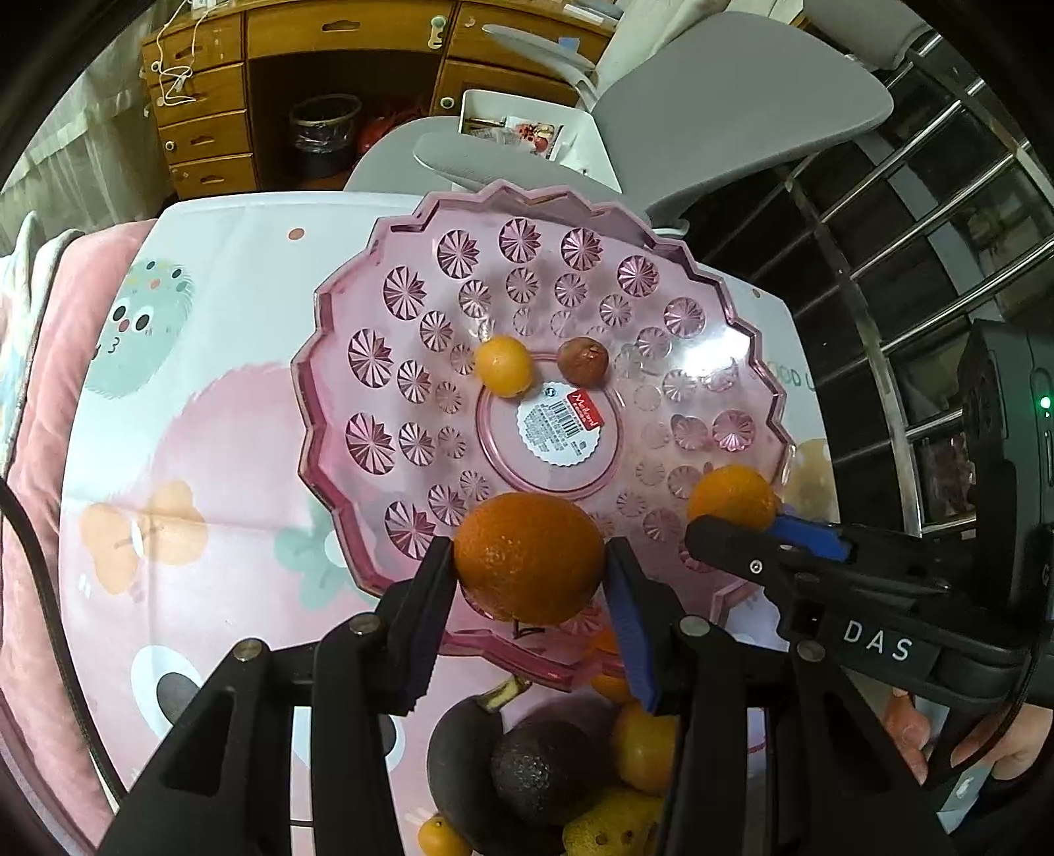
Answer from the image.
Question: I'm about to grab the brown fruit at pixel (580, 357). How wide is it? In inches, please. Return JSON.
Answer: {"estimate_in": 1.3}

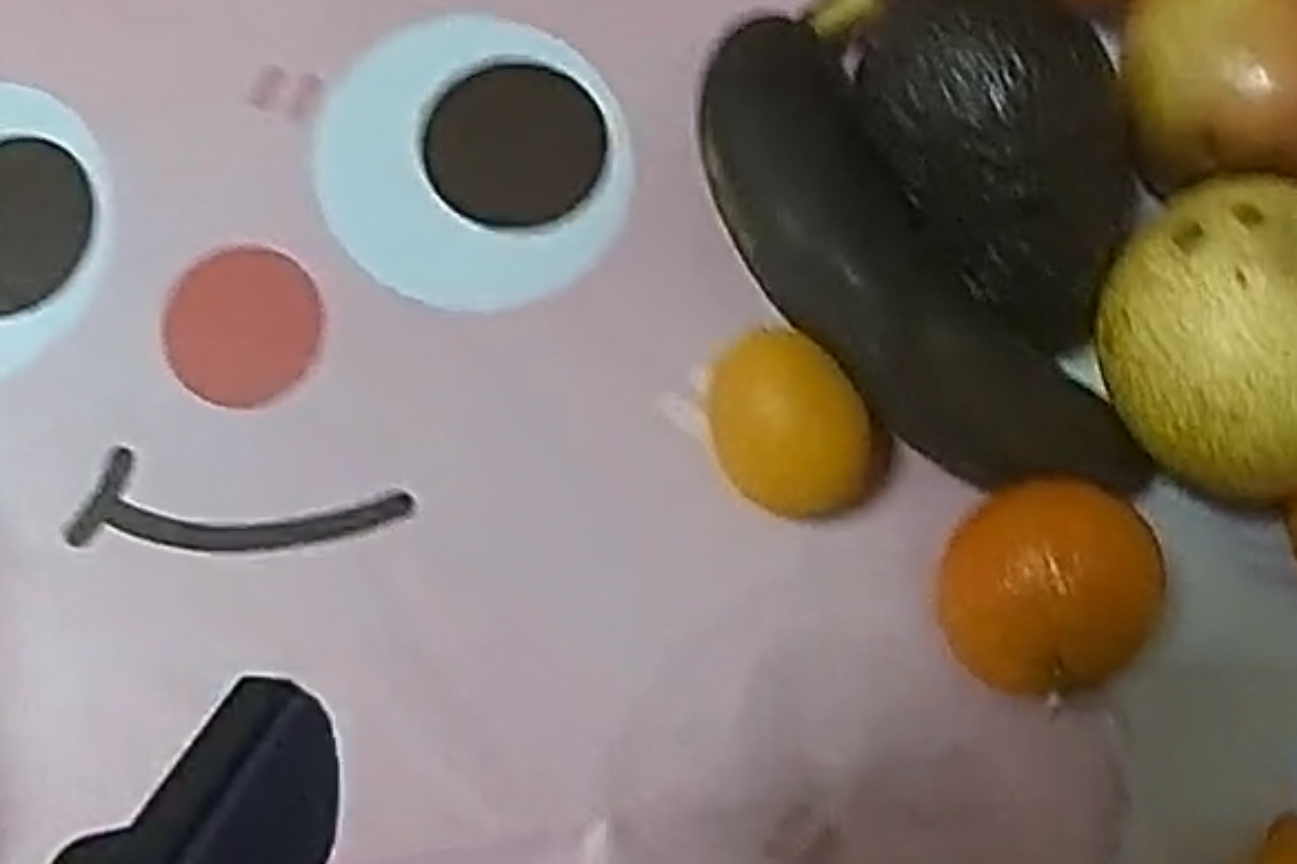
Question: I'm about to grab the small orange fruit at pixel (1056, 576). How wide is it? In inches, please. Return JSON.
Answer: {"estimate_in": 1.8}

